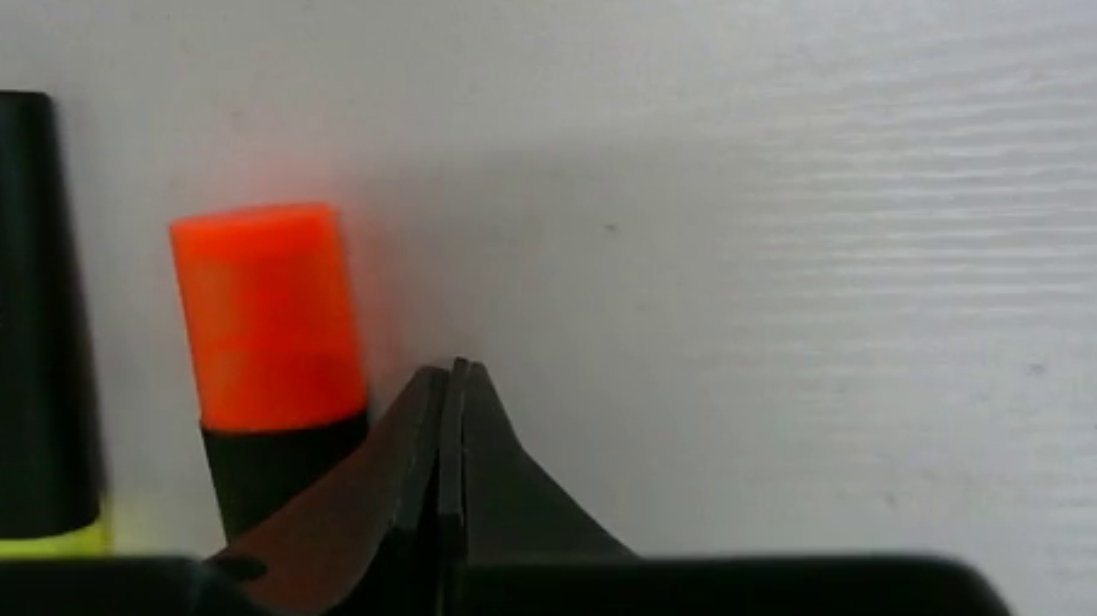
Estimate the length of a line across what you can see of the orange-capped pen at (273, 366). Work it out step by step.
Actual span ≈ 2.4 cm
Edges: (198, 379), (357, 353)
Span in pixels = √((357 − 198)² + (379 − 353)²) = 161 px
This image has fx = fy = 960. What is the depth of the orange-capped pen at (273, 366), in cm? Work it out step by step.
Depth = focal length × actual span / span in pixels = 960 × 2.4 / 161 = 14.3 cm
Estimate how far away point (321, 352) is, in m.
0.144
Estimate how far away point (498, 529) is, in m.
0.083
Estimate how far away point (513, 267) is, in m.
0.148
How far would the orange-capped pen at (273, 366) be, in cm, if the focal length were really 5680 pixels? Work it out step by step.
Depth = focal length × actual span / span in pixels = 5680 × 2.4 / 161 = 84.7 cm
